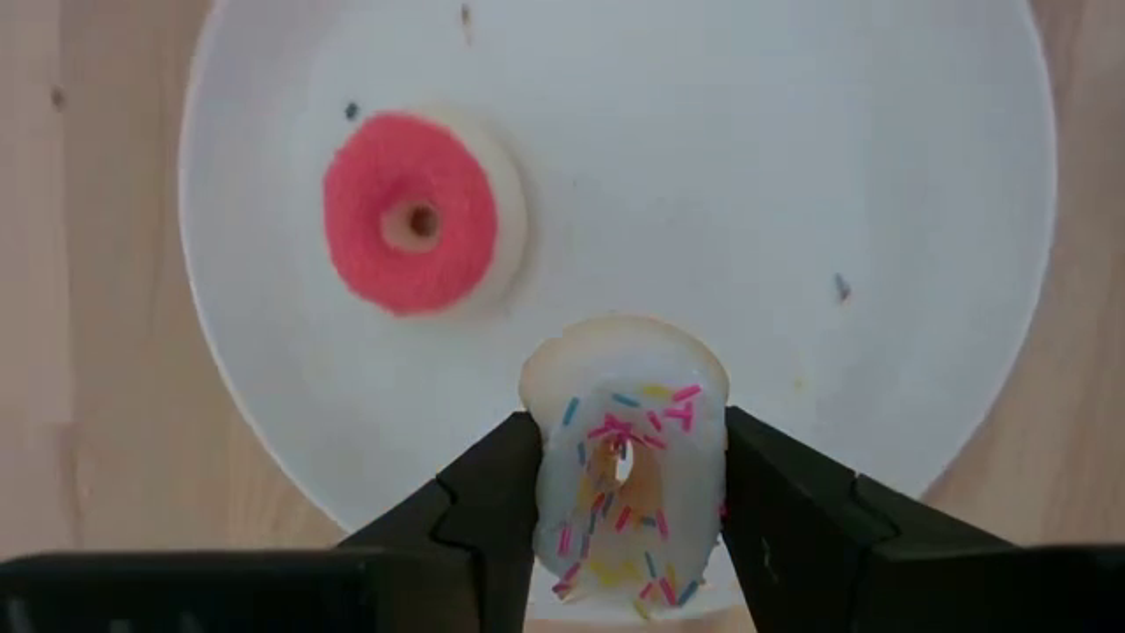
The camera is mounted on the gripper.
### I'm wondering how far the pink-white donut located at column 424, row 192 is from the white plate located at column 767, row 143.
[A] 12.7 cm [B] 19.6 cm [C] 8.2 cm [D] 5.3 cm
[C]

### How wide do my fingers need to spread to hold the pink-white donut?
[A] 4.4 cm [B] 7.3 cm
[A]

### Depth of the pink-white donut from the viewer?
[A] 30.4 cm [B] 19.5 cm [C] 47.4 cm [D] 12.5 cm
[D]

### Tell me how far into the scene the white plate sits, measured from the camera.
[A] 29.7 cm [B] 13.6 cm
[B]

